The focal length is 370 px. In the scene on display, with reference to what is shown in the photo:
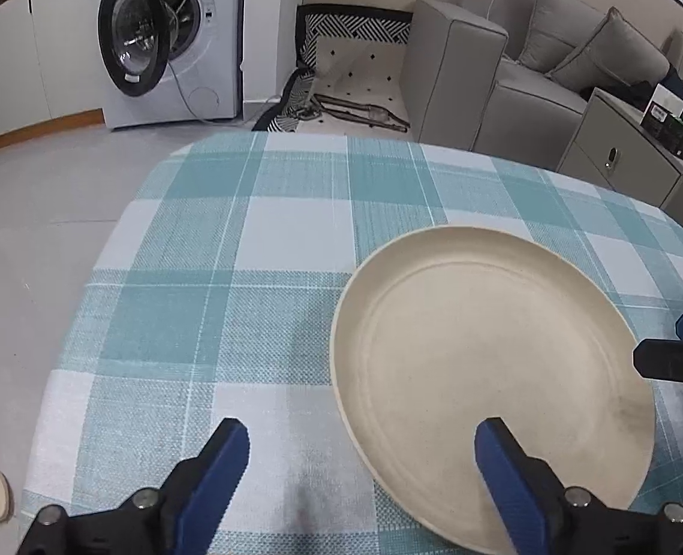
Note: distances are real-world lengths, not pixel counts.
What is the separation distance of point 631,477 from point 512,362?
0.329 feet

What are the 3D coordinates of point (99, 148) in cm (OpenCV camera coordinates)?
(-98.7, -55.6, 120.4)

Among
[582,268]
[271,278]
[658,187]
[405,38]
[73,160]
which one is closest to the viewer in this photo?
[271,278]

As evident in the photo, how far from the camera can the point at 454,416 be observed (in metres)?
0.170

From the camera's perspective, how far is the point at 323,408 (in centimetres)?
17.0

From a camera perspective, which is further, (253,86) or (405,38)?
(405,38)

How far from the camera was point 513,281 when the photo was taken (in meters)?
0.236

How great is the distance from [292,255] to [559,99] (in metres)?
1.249

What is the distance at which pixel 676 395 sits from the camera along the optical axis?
0.184 meters

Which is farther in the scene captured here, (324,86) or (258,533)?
(324,86)

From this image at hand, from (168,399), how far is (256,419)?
4.8 cm

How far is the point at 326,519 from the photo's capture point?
0.133 metres

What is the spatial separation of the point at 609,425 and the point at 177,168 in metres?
0.383

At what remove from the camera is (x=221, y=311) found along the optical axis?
0.201 metres

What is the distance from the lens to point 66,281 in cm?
77.0

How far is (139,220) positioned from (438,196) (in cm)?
24.0

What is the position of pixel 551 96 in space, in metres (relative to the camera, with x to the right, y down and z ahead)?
(0.694, -0.645, 0.999)

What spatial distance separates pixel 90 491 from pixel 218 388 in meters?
0.089

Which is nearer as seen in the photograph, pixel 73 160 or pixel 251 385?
pixel 251 385

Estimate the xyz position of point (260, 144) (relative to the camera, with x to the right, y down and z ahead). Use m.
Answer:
(-0.077, -0.128, 0.328)

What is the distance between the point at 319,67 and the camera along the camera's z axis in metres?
1.638

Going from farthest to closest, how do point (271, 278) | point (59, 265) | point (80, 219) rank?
1. point (80, 219)
2. point (59, 265)
3. point (271, 278)

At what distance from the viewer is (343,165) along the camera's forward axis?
31.2cm
